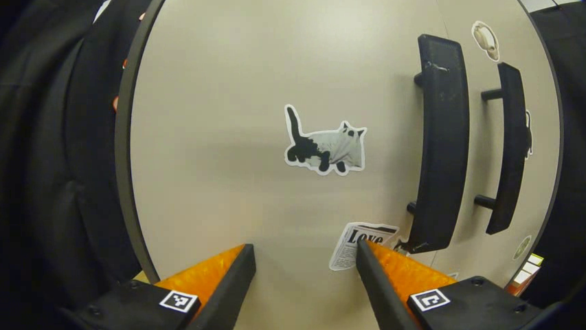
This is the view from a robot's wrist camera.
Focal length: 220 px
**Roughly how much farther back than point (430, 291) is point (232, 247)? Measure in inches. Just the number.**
3.6

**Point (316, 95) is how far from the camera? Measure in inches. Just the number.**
5.6

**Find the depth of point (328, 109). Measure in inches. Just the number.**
5.7

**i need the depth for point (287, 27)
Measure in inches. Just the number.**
5.4

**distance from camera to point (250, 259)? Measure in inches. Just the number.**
5.9

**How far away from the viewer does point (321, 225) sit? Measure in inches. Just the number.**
6.1

